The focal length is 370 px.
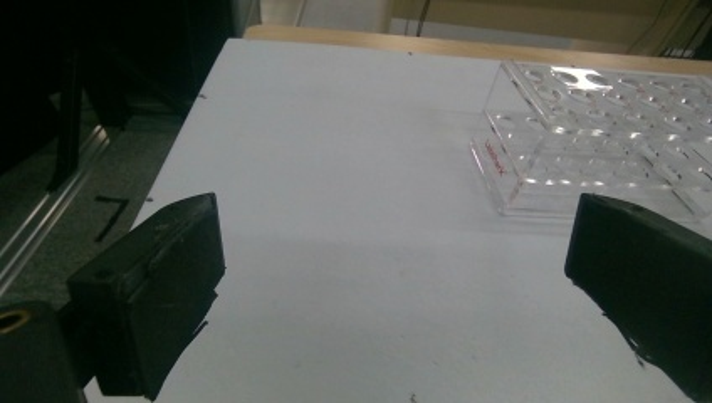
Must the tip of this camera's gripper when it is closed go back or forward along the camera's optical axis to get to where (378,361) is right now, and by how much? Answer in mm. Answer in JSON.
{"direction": "forward", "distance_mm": 58}

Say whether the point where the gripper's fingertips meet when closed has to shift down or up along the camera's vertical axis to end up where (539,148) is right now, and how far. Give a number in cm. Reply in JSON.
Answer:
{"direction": "up", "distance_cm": 3.2}

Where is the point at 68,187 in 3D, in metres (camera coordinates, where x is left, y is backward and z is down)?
(0.849, -1.067, -0.043)

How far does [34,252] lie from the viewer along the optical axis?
907 millimetres

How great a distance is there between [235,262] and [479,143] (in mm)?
202

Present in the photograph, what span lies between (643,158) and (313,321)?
0.723 feet

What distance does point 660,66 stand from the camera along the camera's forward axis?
1.694 feet

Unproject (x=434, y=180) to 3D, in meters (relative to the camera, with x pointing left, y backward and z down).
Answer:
(-0.057, -0.265, -0.015)

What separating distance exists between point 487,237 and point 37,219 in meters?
1.20

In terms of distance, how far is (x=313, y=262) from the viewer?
0.20 metres

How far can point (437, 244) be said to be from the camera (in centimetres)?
22.3

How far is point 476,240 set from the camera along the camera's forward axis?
22.8 centimetres

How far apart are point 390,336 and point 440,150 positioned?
165mm

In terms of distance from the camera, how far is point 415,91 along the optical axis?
1.166 ft

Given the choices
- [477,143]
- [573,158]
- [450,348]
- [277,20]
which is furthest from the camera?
[277,20]

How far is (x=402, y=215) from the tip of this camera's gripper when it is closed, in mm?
128

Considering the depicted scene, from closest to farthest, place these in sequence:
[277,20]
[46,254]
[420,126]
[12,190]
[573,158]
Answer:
[573,158], [420,126], [46,254], [12,190], [277,20]

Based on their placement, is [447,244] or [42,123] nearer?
[447,244]

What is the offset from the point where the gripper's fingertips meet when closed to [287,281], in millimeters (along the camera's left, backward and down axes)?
(46, -82, 40)

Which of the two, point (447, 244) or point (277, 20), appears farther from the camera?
point (277, 20)

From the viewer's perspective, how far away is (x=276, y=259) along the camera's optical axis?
0.665ft

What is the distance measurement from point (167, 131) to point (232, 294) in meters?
1.29

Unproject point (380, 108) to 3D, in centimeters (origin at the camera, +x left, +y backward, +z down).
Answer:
(-2.2, -32.8, -8.4)

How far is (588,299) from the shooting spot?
206mm

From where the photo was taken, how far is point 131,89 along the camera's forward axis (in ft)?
4.06

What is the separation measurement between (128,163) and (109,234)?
29.0 centimetres

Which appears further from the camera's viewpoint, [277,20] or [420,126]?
[277,20]
